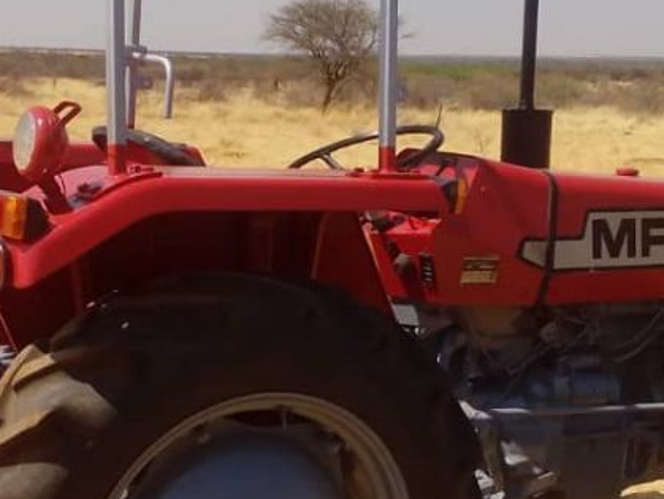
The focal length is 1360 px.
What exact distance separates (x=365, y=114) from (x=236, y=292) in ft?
103

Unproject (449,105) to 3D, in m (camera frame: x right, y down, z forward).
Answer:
(3.20, -3.92, 37.32)

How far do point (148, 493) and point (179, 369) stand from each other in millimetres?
353

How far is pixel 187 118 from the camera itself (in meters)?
30.3

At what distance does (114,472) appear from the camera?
2.64 metres

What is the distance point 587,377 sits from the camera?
402 centimetres

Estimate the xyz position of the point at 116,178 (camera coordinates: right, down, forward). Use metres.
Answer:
(-0.43, -0.14, 2.77)

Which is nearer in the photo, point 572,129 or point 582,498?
point 582,498

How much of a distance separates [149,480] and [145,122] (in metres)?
23.3

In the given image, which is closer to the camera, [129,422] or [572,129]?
[129,422]

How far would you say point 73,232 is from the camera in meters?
2.66

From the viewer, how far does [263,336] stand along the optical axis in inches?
110

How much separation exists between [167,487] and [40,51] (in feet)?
3.67

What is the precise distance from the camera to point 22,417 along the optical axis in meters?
2.59

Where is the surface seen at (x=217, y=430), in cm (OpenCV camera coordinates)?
(-25, 40, 301)

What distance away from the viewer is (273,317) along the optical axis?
9.29ft

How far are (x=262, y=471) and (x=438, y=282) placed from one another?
0.90m

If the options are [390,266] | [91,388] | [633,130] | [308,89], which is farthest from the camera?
[308,89]

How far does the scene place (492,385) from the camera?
3.96 meters

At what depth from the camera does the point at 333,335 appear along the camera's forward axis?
2.89 m

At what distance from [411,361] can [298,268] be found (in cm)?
40

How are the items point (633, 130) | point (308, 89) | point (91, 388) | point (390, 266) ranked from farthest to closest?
1. point (308, 89)
2. point (633, 130)
3. point (390, 266)
4. point (91, 388)

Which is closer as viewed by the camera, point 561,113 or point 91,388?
point 91,388
